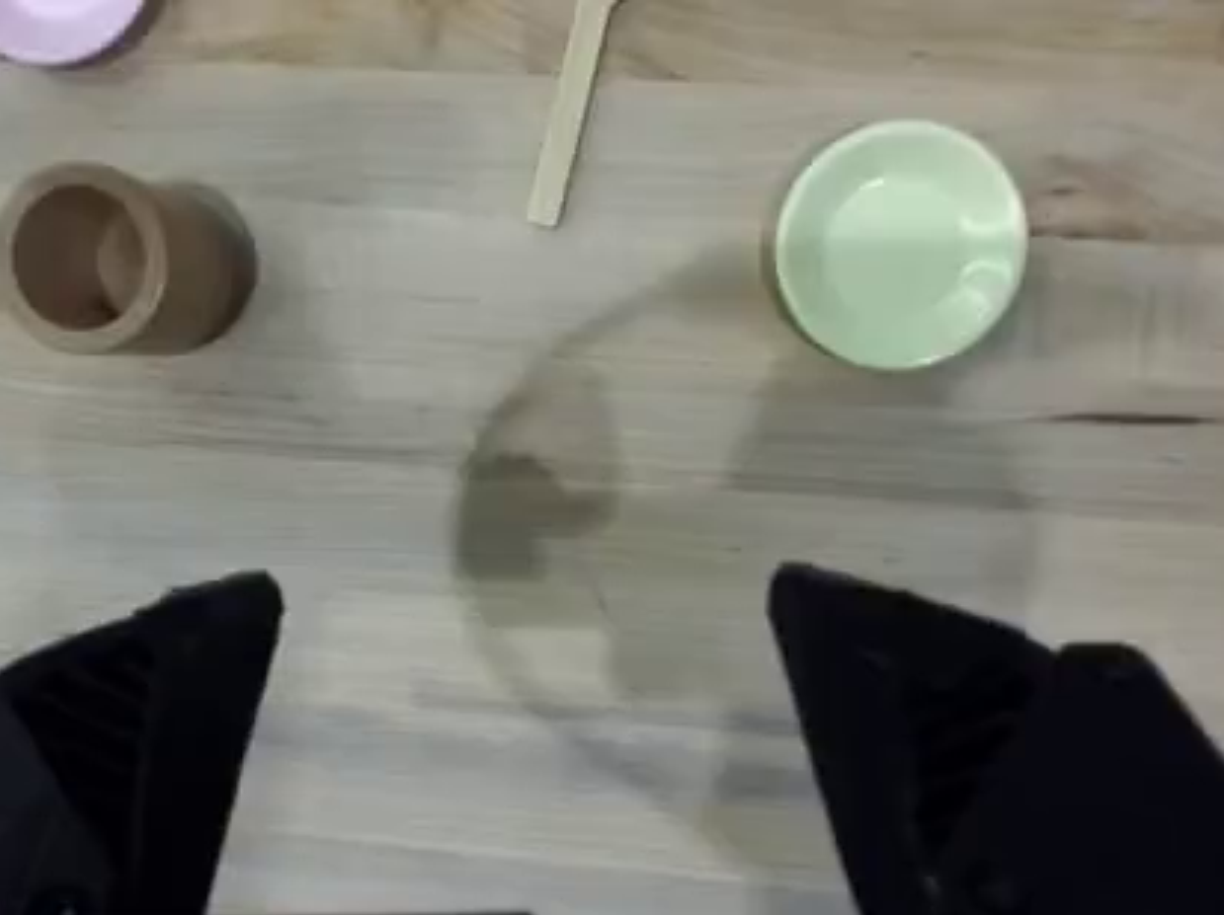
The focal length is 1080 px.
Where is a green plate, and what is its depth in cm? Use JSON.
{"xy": [902, 235], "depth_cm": 35.6}
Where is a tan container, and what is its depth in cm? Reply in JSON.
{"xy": [99, 235], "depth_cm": 37.0}
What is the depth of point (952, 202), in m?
0.353
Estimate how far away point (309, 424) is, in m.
0.392
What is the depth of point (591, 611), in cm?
39.2
